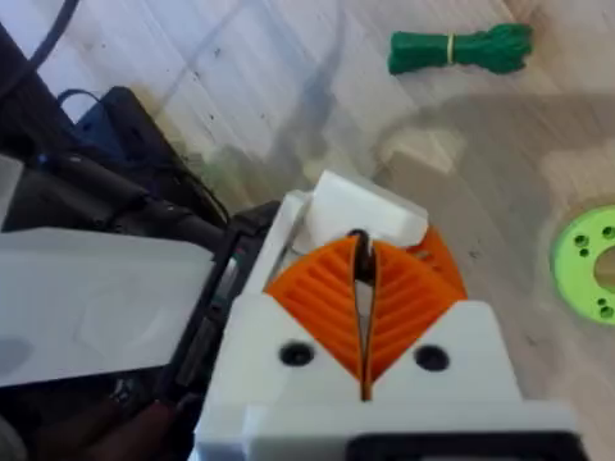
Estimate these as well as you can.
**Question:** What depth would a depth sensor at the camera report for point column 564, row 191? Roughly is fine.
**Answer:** 0.33 m.

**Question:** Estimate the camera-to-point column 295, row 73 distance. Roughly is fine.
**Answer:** 0.38 m.

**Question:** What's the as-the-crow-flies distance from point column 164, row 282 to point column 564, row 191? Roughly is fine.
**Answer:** 0.28 m.

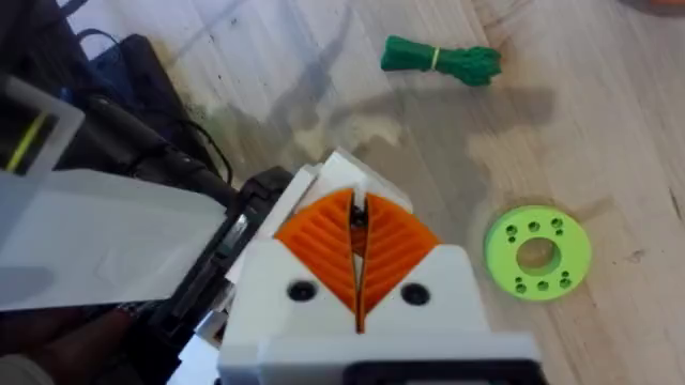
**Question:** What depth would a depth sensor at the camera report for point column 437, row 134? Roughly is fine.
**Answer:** 0.36 m.

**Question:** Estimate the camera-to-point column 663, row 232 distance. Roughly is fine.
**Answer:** 0.34 m.

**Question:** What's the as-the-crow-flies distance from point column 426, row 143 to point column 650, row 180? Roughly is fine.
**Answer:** 0.19 m.

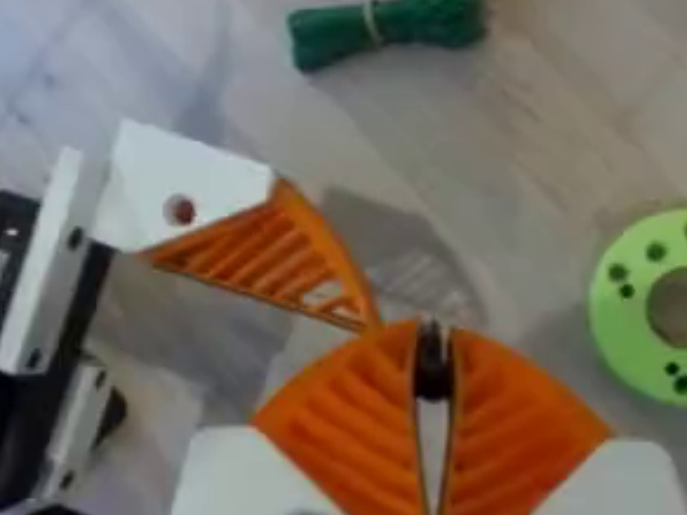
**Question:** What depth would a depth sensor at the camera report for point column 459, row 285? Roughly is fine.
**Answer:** 0.42 m.

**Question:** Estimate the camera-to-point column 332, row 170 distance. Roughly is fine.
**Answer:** 0.44 m.

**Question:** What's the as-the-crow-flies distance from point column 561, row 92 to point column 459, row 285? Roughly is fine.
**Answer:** 0.10 m.

